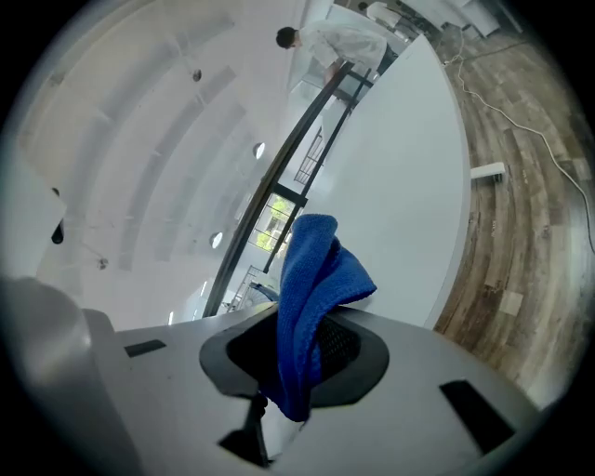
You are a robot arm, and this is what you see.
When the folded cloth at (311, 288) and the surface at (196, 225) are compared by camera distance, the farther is the surface at (196, 225).
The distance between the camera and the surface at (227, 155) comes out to 4.05 metres.
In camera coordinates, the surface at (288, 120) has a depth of 3.69 metres.
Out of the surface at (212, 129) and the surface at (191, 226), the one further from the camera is the surface at (191, 226).
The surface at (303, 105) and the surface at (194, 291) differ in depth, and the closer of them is the surface at (303, 105).
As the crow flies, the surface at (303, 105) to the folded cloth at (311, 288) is 4.60 metres.
